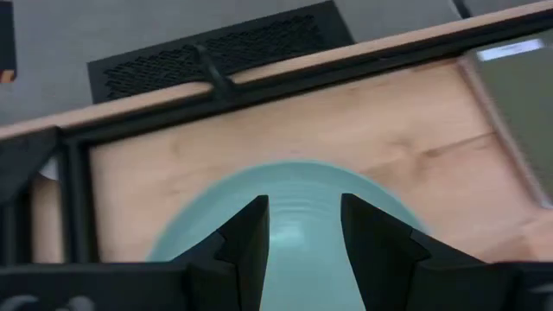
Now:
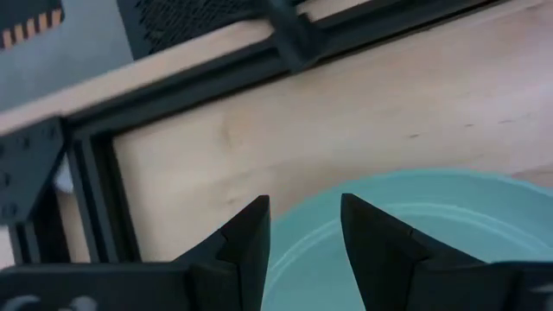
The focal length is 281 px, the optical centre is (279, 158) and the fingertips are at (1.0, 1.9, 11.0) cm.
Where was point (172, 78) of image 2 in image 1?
[141, 109]
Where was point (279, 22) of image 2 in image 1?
[216, 83]
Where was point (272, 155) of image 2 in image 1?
[207, 162]
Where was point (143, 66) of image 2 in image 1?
[116, 104]
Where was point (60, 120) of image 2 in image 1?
[57, 129]
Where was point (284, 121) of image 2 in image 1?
[215, 141]
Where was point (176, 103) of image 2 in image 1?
[141, 125]
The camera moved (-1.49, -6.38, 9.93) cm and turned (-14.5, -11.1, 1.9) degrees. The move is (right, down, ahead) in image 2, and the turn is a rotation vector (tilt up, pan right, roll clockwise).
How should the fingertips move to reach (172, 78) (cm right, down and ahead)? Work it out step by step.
Match in image 1: (141, 109)
Lens distortion: small
Without the rotation = (141, 109) rotated by (14.5, 11.1, -1.9) degrees = (193, 41)
Shift in y = 41 − 78 = -37 px
Pixels from centre = 41 − 158 = -117 px
Depth = (focal length × move down − pixels from centre × move ahead) ÷ shift = (281 × (-6.38) − (-117) × 9.93) ÷ (-37) = (-1792.78 − (-1161.81)) ÷ (-37) = -630.97 ÷ (-37) = 17.1 cm
Right of the camera = (x − centre x) × depth ÷ focal length = (172 − 279) × 17.1 ÷ 281 = -6.5 cm
Down from the camera = (y − centre y) × depth ÷ focal length = (78 − 158) × 17.1 ÷ 281 = -4.9 cm
From the fingertips = (right, down, depth) − fingertips = (-6.5, -4.9, 17.1) − (1.0, 1.9, 11.0) = (-7.5, -6.8, 6.1) cm
Between the fingers? no
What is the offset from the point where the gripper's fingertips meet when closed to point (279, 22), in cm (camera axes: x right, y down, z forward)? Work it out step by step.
Match in image 1: (216, 83)
Lens distortion: small
Without the rotation = (216, 83) rotated by (14.5, 11.1, -1.9) degrees = (264, 4)
Shift in y = 4 − 22 = -18 px
Pixels from centre = 4 − 158 = -154 px
Depth = (focal length × move down − pixels from centre × move ahead) ÷ shift = (281 × (-6.38) − (-154) × 9.93) ÷ (-18) = (-1792.78 − (-1529.22)) ÷ (-18) = -263.56 ÷ (-18) = 14.6 cm
Right of the camera = (x − centre x) × depth ÷ focal length = (279 − 279) × 14.6 ÷ 281 = 0.0 cm
Down from the camera = (y − centre y) × depth ÷ focal length = (22 − 158) × 14.6 ÷ 281 = -7.1 cm
From the fingertips = (right, down, depth) − fingertips = (0.0, -7.1, 14.6) − (1.0, 1.9, 11.0) = (-1.0, -9.0, 3.6) cm
Between the fingers? no
